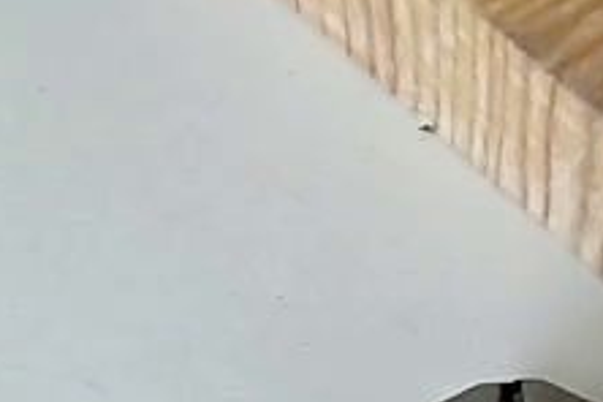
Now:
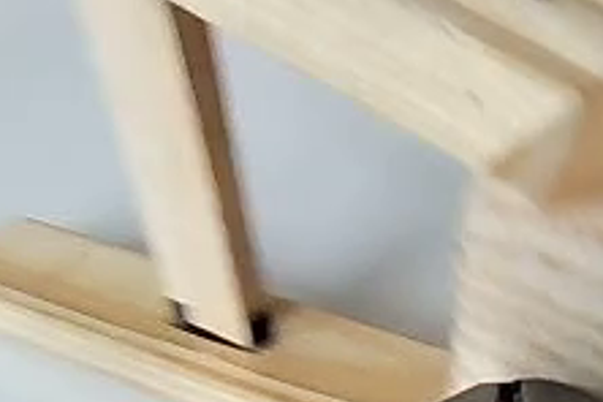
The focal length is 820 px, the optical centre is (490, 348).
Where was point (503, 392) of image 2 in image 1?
on the gripper
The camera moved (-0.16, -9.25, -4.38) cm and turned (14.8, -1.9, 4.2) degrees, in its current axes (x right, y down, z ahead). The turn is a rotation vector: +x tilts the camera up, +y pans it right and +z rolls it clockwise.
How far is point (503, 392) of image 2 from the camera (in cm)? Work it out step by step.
Match in image 1: it moves with the camera, so can't triangulate
Depth ≈ 9.2 cm
